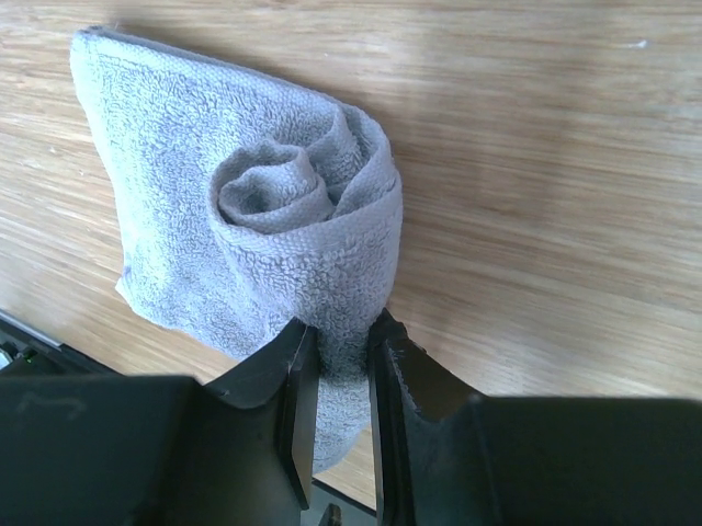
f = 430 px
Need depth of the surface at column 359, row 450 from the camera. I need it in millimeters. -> Roughly 234 millimeters from the viewpoint.
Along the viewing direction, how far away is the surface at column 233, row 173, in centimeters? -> It's 12.9 centimeters away.
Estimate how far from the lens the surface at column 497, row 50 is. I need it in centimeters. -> Close to 10.2 centimeters.
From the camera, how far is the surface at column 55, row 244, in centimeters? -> That's 28.7 centimeters.
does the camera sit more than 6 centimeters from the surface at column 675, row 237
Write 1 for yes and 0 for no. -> 1
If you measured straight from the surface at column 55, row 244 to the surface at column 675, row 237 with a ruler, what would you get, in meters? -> I'd say 0.335 meters.
